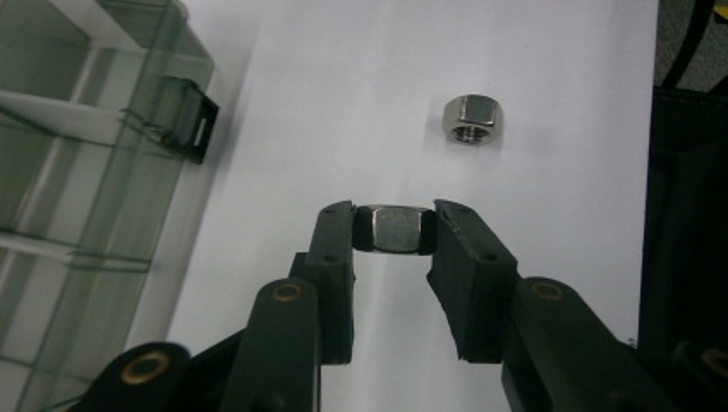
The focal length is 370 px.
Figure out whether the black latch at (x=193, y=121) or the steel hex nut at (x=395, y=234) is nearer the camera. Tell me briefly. the steel hex nut
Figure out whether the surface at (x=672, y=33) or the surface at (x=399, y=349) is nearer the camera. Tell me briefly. the surface at (x=399, y=349)
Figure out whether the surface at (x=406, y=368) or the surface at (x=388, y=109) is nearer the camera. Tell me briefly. the surface at (x=406, y=368)
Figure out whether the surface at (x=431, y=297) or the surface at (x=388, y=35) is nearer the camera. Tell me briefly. the surface at (x=431, y=297)
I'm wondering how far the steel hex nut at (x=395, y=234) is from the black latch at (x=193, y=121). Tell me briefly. Estimated: 9.8 cm.
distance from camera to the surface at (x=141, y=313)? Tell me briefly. It's roughly 14.9 cm from the lens.
